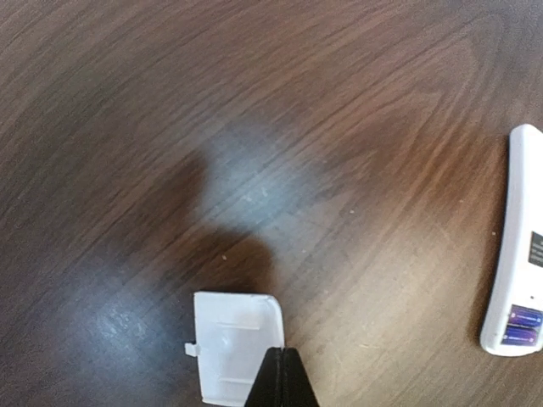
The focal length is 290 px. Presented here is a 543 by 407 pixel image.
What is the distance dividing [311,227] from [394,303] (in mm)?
51

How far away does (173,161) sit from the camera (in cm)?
10.9

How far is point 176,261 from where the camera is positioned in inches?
4.18

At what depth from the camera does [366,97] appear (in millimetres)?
123

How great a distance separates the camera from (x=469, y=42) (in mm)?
138

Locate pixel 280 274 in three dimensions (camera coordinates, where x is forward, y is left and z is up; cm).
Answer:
(11.1, -0.1, -2.4)

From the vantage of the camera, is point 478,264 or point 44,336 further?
point 478,264

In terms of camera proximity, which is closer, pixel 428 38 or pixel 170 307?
pixel 170 307

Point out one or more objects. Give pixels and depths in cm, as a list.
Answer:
- remote control [519,221]: 11.3 cm
- cover [231,337]: 10.1 cm

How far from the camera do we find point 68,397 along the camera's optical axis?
0.303 feet

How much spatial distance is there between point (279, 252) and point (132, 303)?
0.064 m

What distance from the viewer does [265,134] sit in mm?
115

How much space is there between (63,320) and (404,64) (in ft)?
0.684

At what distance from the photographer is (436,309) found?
0.118 m

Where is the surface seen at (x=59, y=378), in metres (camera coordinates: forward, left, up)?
(0.093, 0.105, -0.080)

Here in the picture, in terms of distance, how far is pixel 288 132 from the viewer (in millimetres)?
116

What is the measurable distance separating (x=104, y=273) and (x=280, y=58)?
12.2cm
